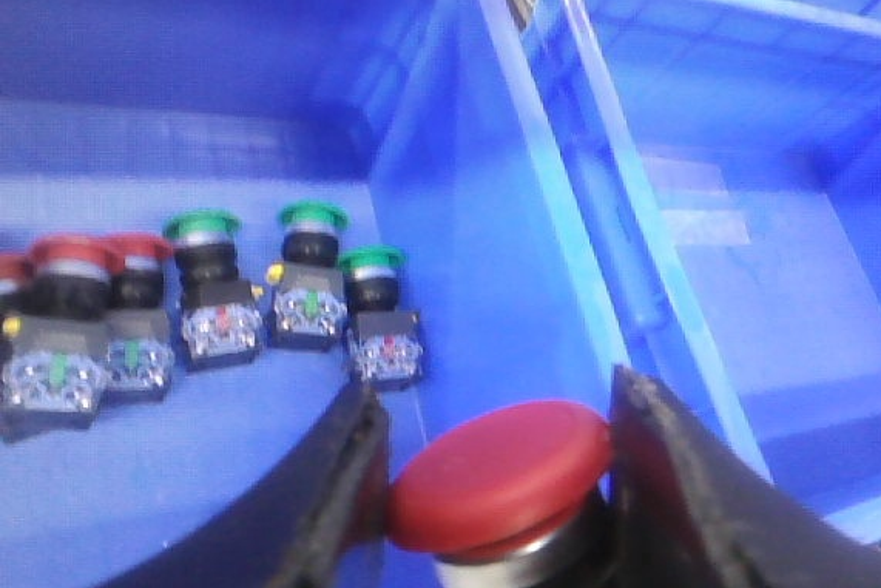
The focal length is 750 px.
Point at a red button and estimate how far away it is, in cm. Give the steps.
Location: (505, 477)
Edges: (390, 527), (608, 436)
Size in the image = √((608 - 390)² + (527 - 436)²) = 236 px
Physical size ≈ 3.0 cm
Depth = focal length × physical size / size in the image = 750 × 3.0 / 236 = 9.5 cm
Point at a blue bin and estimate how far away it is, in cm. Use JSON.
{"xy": [249, 68], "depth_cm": 41.8}
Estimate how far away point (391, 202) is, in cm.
45.1
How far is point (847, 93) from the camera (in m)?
0.642
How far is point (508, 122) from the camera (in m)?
0.347
